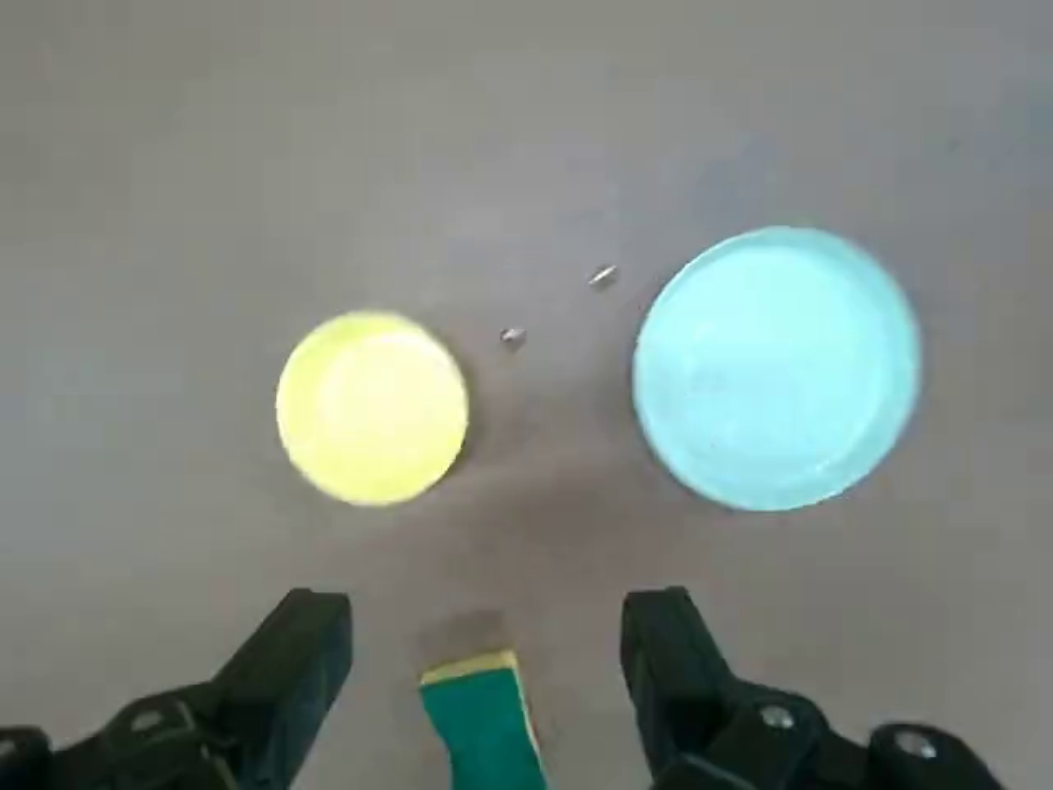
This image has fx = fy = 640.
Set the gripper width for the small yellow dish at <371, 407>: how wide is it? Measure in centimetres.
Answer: Around 12.4 cm across.
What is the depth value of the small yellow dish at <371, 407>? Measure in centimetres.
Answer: 43.1 cm, roughly.
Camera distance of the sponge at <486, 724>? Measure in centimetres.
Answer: 44.1 cm from the camera.
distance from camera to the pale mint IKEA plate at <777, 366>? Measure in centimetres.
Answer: The depth is 42.8 cm.
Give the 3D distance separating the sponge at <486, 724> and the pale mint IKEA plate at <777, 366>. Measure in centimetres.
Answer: I get 31.8 cm.
